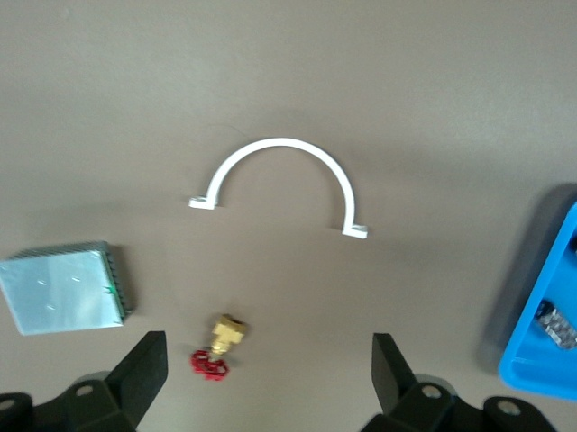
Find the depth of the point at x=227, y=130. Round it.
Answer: 15 in
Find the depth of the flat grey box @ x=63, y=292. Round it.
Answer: 16 in
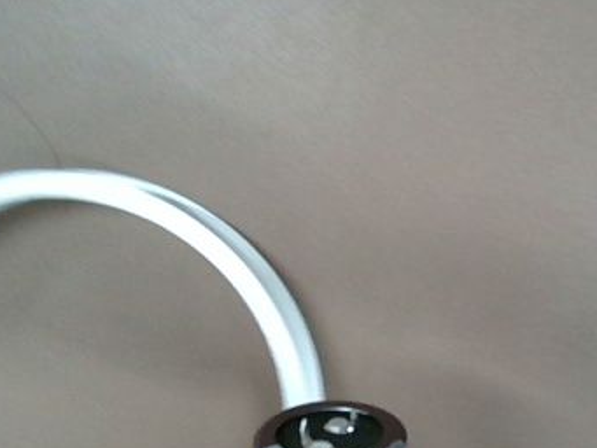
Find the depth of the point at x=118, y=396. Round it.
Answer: 10 in
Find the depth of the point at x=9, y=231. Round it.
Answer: 10 in
